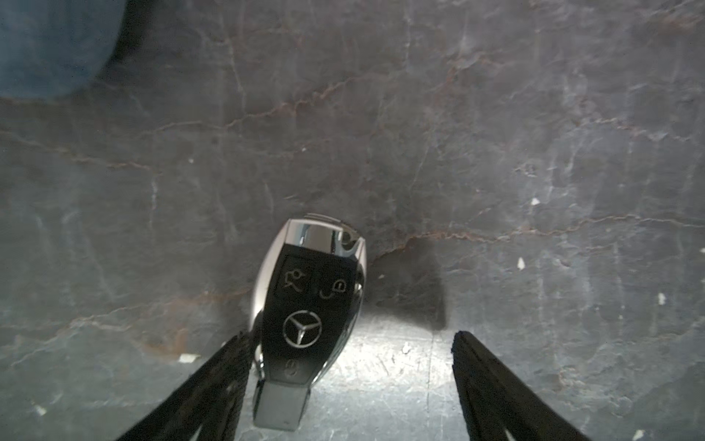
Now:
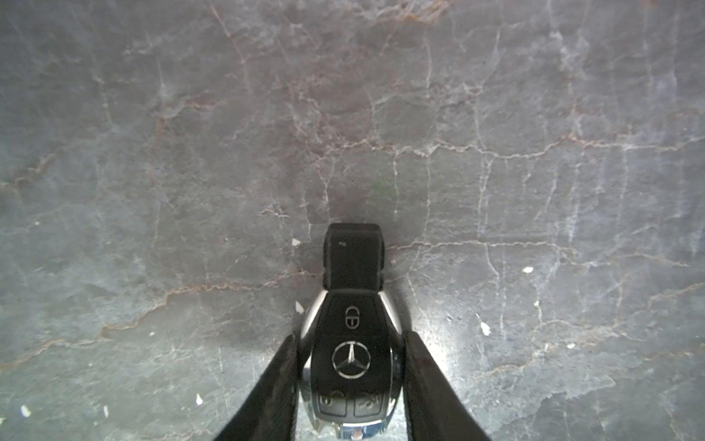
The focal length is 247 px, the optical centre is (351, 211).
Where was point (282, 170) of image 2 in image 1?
[541, 134]
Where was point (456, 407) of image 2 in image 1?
on the gripper
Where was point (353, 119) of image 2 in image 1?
[610, 100]
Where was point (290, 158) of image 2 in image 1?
[551, 125]
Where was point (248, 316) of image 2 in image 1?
[476, 267]
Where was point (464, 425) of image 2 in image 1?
on the gripper
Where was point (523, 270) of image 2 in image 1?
[701, 250]
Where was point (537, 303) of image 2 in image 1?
[703, 280]
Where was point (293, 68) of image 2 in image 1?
[575, 45]
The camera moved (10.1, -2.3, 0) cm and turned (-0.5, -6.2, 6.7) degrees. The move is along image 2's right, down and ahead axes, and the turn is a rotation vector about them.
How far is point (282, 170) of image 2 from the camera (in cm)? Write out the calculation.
Same point in image 1: (541, 134)
Lens distortion: small
With the camera's turn undone = (541, 134) rotated by (0.5, 6.2, -6.7) degrees = (576, 99)
Disparity in x = 576 - 282 = 294 px
Pixels from centre = 576 - 351 = 225 px
Depth = (focal length * move right - pixels from centre * move ahead) / disparity = (247 * 10.1 - 225 * 0) / 294 = (2494.7 - 0) / 294 = 2494.7 / 294 = 8.5 cm
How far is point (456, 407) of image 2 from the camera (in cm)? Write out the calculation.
Same point in image 1: it moves with the camera, so can't triangulate
Depth by eye: about 6.1 cm
